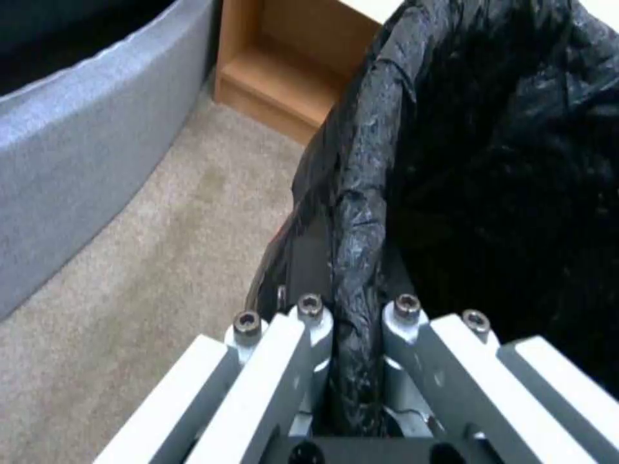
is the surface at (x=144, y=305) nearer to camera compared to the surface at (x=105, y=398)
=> Nope
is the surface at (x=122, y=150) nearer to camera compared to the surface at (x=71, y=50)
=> Nope
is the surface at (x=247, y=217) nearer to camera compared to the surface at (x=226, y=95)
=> Yep
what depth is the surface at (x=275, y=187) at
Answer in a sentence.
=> The distance between the camera and the surface at (x=275, y=187) comes out to 68.7 centimetres.
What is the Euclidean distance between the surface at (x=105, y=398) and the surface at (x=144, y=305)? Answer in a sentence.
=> The direct distance between the surface at (x=105, y=398) and the surface at (x=144, y=305) works out to 10.4 centimetres.
